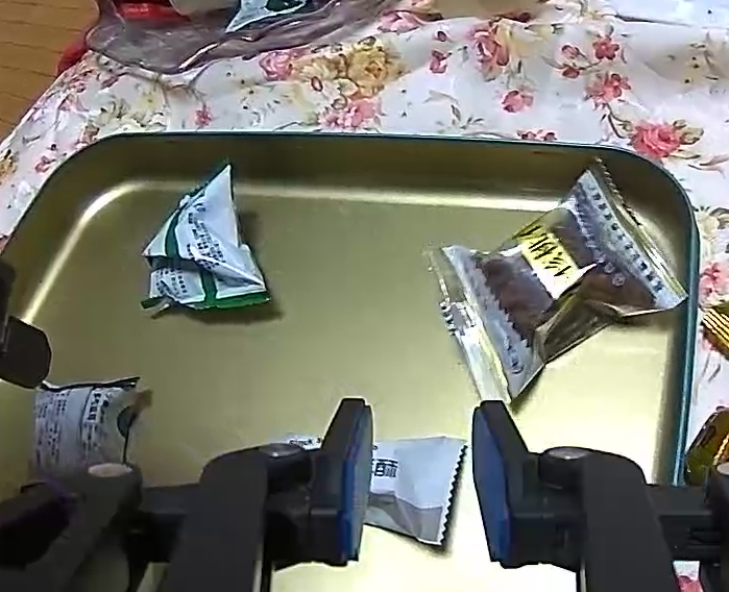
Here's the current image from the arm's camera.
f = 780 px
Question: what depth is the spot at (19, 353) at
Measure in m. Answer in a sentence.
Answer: The estimated depth of the spot at (19, 353) from the camera is 0.188 metres.

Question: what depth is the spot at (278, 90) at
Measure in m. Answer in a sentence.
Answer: The estimated depth of the spot at (278, 90) from the camera is 0.388 metres.

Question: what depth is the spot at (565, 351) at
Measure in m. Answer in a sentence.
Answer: The estimated depth of the spot at (565, 351) from the camera is 0.277 metres.

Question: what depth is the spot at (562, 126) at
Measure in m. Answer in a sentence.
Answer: The estimated depth of the spot at (562, 126) from the camera is 0.338 metres.

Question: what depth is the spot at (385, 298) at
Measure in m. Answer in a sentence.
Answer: The estimated depth of the spot at (385, 298) from the camera is 0.314 metres.

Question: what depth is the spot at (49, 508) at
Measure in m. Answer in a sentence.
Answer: The estimated depth of the spot at (49, 508) from the camera is 0.081 metres.

